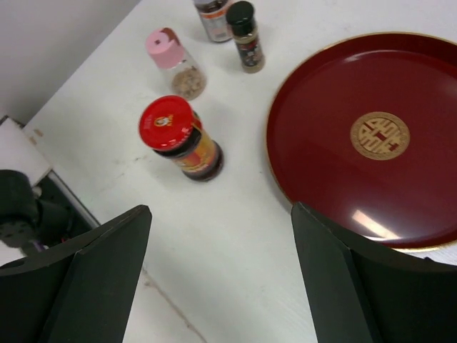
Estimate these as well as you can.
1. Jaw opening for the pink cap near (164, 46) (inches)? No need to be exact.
2 inches
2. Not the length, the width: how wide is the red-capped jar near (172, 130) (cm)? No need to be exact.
6 centimetres
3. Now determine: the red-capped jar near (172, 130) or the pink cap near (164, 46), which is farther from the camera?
The pink cap
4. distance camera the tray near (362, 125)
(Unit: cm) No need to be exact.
38 centimetres
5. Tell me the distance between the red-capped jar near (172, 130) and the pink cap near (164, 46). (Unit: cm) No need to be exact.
16 centimetres
